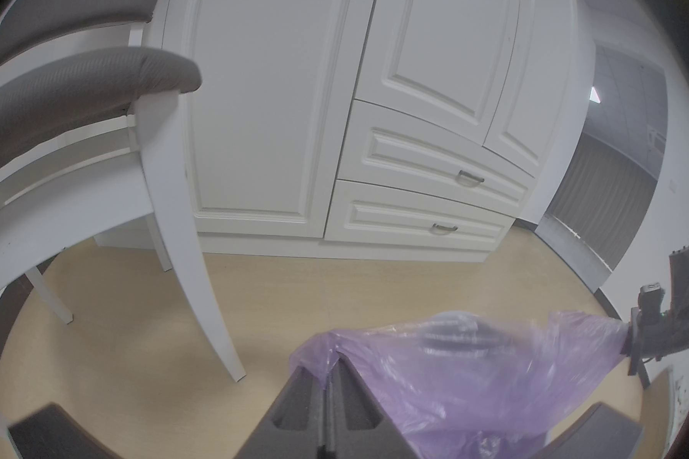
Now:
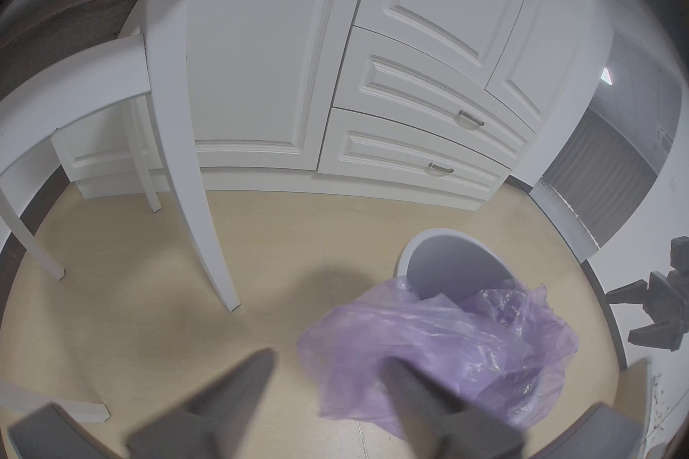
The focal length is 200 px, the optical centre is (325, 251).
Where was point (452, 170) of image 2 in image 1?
[456, 227]
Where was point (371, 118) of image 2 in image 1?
[374, 187]
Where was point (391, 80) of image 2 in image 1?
[392, 150]
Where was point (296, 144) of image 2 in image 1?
[302, 214]
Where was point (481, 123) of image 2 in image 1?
[482, 180]
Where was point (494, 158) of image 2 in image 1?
[496, 210]
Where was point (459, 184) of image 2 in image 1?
[464, 240]
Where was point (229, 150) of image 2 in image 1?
[239, 219]
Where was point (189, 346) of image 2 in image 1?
[194, 412]
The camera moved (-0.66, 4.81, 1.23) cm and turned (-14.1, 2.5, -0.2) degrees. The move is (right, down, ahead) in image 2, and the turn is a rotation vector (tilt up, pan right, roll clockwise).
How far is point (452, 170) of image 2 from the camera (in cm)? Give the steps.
In image 1: (456, 227)
Lens distortion: too large to triangulate
Depth ≈ 57.5 cm
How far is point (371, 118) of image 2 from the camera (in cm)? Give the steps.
In image 1: (374, 187)
Lens distortion: too large to triangulate
Depth ≈ 42.5 cm
